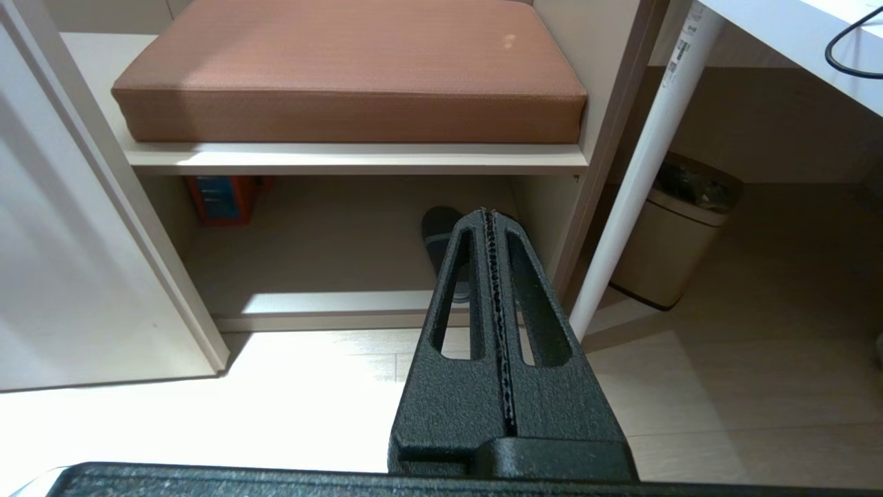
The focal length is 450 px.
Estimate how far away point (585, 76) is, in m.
0.697
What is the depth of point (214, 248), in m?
1.026
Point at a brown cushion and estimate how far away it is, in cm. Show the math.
Location: (345, 69)
Edge pixels: (124, 70), (573, 72)
Apparent size = sqrt((573 - 124)**2 + (72 - 70)**2) = 449 px
Real size ~ 68.7 cm
Distance = focal length * real size / apparent size = 450 * 68.7 / 449 = 68.9 cm
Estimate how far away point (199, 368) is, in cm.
84.6
